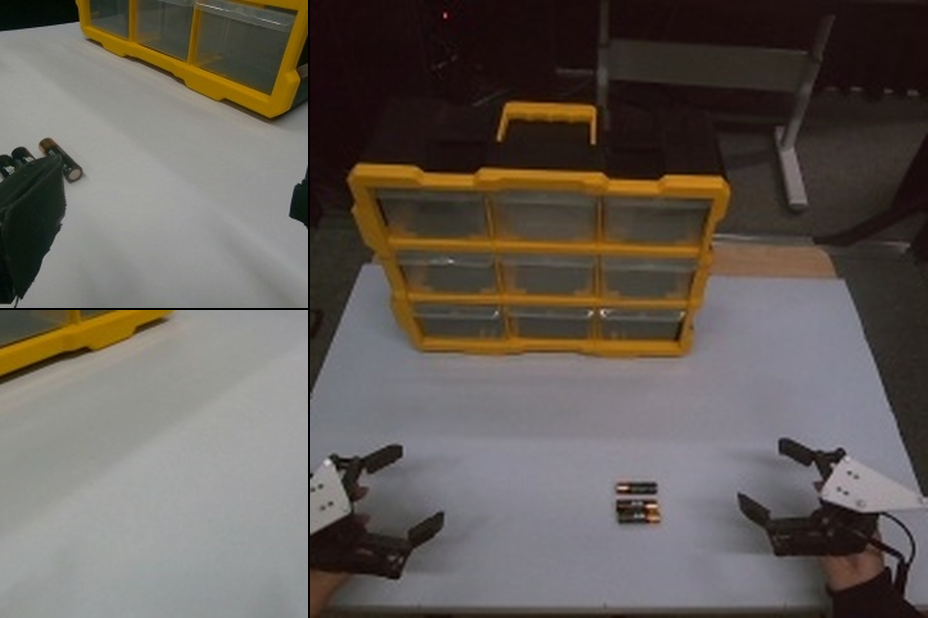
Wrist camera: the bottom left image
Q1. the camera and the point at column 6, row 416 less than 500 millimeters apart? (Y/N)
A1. Y

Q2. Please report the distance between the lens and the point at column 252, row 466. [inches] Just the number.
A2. 9.5

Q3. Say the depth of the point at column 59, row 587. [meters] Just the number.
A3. 0.170

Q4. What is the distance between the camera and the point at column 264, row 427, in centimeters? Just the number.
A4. 27.5

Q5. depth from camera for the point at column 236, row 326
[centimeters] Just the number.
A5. 43.9

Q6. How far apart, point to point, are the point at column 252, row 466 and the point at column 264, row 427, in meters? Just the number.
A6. 0.045

